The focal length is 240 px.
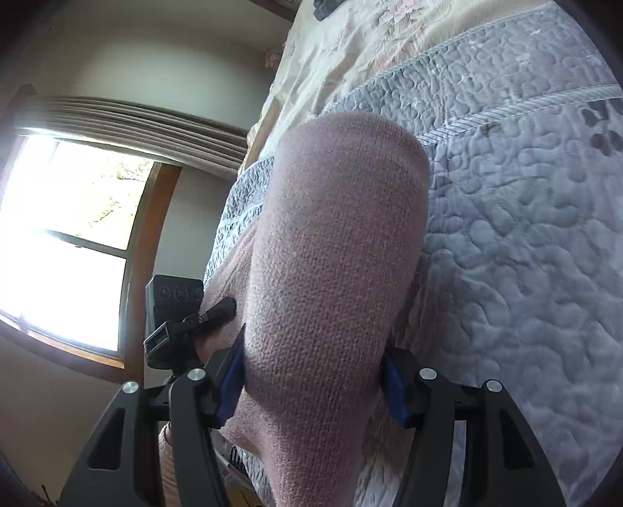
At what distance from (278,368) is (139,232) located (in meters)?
1.50

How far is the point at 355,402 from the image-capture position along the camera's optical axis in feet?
0.29

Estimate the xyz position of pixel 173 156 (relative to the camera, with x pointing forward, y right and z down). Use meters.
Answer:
(1.090, -0.783, -0.620)

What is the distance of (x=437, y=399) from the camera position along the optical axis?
2.45 inches

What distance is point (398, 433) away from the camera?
0.15m

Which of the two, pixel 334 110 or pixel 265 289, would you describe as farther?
pixel 334 110

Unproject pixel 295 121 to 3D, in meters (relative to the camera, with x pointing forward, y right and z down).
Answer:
(0.510, -0.039, -0.353)

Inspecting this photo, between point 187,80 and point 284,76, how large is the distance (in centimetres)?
93.7

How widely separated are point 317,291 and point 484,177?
18.3 cm

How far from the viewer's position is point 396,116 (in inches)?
10.48

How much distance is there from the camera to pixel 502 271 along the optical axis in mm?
135

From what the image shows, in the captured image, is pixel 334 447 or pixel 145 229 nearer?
pixel 334 447

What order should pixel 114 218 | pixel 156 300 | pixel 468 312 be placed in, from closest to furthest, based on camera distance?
pixel 468 312 < pixel 156 300 < pixel 114 218

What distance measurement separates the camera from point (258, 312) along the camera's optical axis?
0.324ft

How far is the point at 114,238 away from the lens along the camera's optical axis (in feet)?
3.68

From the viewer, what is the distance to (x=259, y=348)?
0.09 meters

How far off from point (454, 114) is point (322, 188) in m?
0.22

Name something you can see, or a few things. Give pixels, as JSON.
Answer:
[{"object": "quilt", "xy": [525, 234]}, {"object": "bright window", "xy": [58, 234]}]
